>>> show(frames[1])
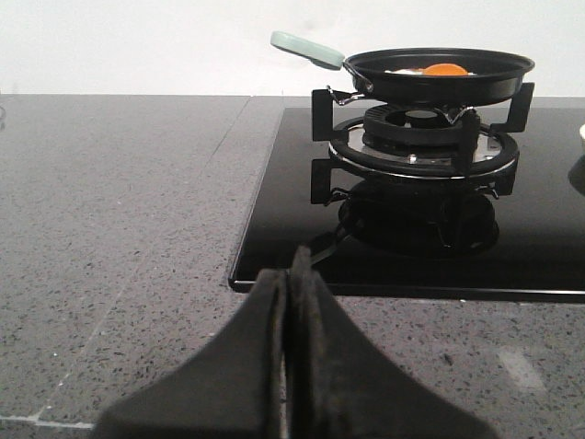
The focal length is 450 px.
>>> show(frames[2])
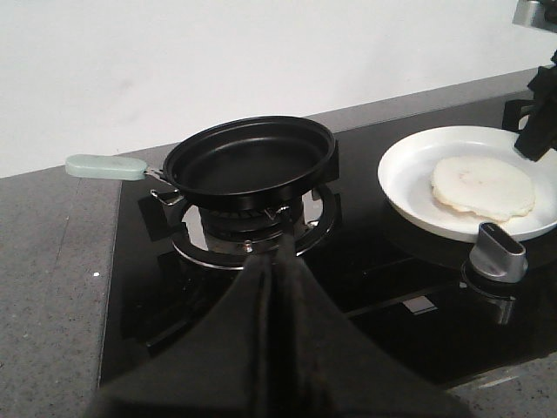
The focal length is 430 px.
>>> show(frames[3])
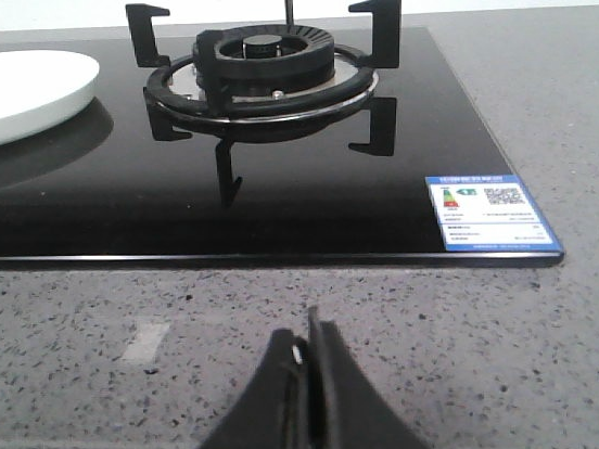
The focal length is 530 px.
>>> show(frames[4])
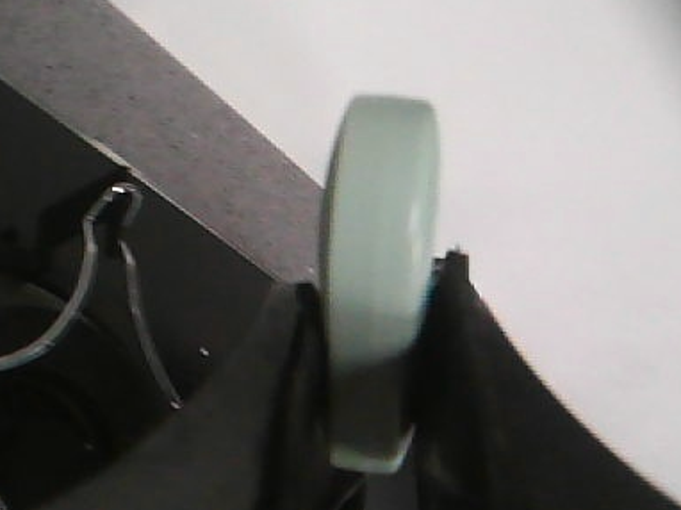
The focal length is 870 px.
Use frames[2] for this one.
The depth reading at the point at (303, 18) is 64.2 cm.
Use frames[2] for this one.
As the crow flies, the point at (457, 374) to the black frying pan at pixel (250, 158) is 27.6 cm.
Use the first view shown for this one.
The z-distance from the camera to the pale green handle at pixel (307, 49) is 35.1 cm.
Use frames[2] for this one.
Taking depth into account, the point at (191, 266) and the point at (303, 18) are 42.2 cm apart.
